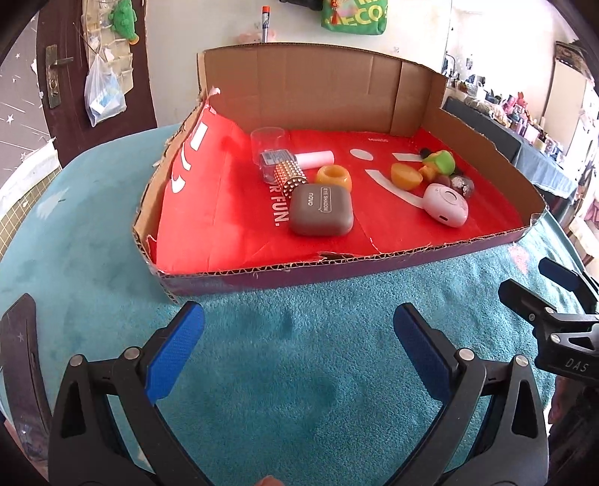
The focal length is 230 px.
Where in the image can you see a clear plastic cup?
[268,144]

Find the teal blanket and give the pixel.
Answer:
(93,262)

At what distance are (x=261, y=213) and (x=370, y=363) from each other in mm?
141

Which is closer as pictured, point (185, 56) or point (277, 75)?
point (277, 75)

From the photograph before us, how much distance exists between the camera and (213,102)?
262mm

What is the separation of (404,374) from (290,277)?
3.57 inches

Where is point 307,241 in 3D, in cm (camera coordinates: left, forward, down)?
(-0.8, 17.2, 0.2)

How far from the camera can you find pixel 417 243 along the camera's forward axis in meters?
0.18

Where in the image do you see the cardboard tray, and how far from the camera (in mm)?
(299,267), 112 mm

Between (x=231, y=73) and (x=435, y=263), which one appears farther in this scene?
(x=231, y=73)

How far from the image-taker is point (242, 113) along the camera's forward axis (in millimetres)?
283

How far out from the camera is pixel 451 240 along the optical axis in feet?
0.60

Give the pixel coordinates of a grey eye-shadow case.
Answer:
(322, 211)

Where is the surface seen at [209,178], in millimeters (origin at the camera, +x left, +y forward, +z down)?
(78, 190, -54)

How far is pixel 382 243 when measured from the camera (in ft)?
0.56

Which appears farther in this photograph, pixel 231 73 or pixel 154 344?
pixel 231 73

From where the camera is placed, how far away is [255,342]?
121mm

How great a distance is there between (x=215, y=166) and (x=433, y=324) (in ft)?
0.75

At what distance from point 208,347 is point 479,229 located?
0.27 meters

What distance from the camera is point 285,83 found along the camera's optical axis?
0.864 ft

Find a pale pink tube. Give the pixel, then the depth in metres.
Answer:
[316, 159], 0.229 metres

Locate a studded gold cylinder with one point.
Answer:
(290, 178)

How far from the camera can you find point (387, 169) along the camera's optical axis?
0.26 m
